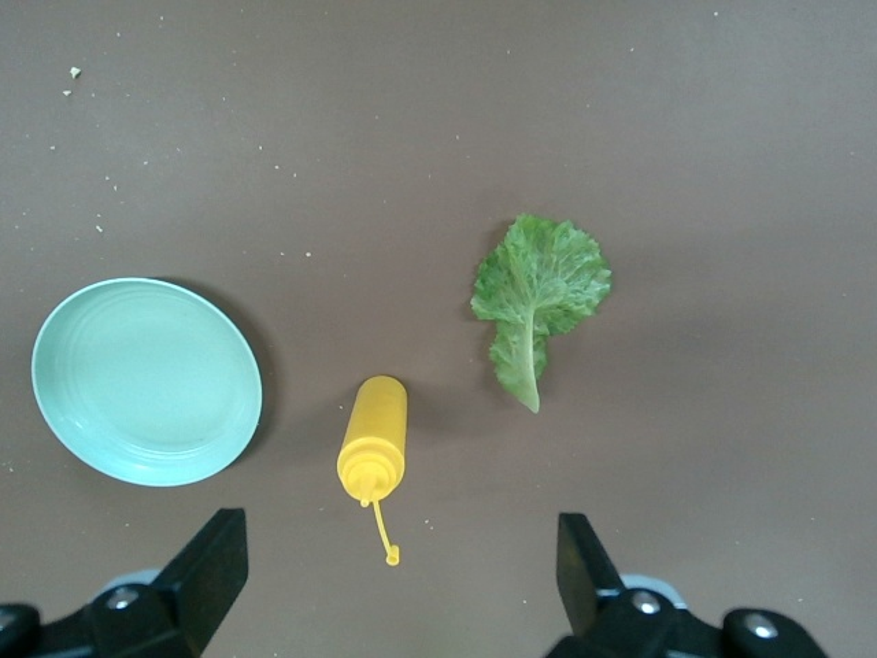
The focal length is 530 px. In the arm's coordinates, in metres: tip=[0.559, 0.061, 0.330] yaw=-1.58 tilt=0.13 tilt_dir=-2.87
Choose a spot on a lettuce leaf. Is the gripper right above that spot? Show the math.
Lettuce leaf: at (546, 277)
Where the gripper would land: (413, 311)
Offset right in the image ≈ 0.117 m
Offset up in the image ≈ 0.031 m
Image right, in the arm's axes = (cos(yaw), sin(yaw)) = (cos(-1.58), sin(-1.58)) = (-0.009, -1.000)
Image up, in the arm's axes = (-sin(yaw), cos(yaw)) = (1.000, -0.009)
Move = offset right × image right + offset up × image up = 0.117 × (-0.009, -1.000) + 0.031 × (1.000, -0.009) = (0.030, -0.117) m
Goal = tip + move = (0.559, 0.061) + (0.030, -0.117) = (0.589, -0.056) m
Length of the move = √(0.030² + (-0.117)²) = 0.121 m
Lined up (within 0.02 m)? 0.121 ≥ 0.02, so no
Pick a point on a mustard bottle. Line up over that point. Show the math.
Mustard bottle: at (373, 448)
Where the gripper would land: (413, 311)
Offset right in the image ≈ -0.028 m
Offset up in the image ≈ -0.067 m
Image right, in the arm's axes = (cos(yaw), sin(yaw)) = (cos(-1.58), sin(-1.58)) = (-0.009, -1.000)
Image up, in the arm's axes = (-sin(yaw), cos(yaw)) = (1.000, -0.009)
Move = offset right × image right + offset up × image up = -0.028 × (-0.009, -1.000) + (-0.067) × (1.000, -0.009) = (-0.067, 0.029) m
Goal = tip + move = (0.559, 0.061) + (-0.067, 0.029) = (0.492, 0.090) m
Length of the move = √((-0.067)² + 0.029²) = 0.073 m
Already lined up (within 0.02 m)? 0.073 ≥ 0.02, so no
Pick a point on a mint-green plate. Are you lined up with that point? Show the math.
Mint-green plate: at (147, 384)
Where the gripper would land: (413, 311)
Offset right in the image ≈ -0.248 m
Offset up in the image ≈ -0.064 m
Image right, in the arm's axes = (cos(yaw), sin(yaw)) = (cos(-1.58), sin(-1.58)) = (-0.009, -1.000)
Image up, in the arm's axes = (-sin(yaw), cos(yaw)) = (1.000, -0.009)
Move = offset right × image right + offset up × image up = -0.248 × (-0.009, -1.000) + (-0.064) × (1.000, -0.009) = (-0.062, 0.249) m
Goal = tip + move = (0.559, 0.061) + (-0.062, 0.249) = (0.497, 0.310) m
Length of the move = √((-0.062)² + 0.249²) = 0.257 m
Lined up (within 0.02 m)? 0.257 ≥ 0.02, so no
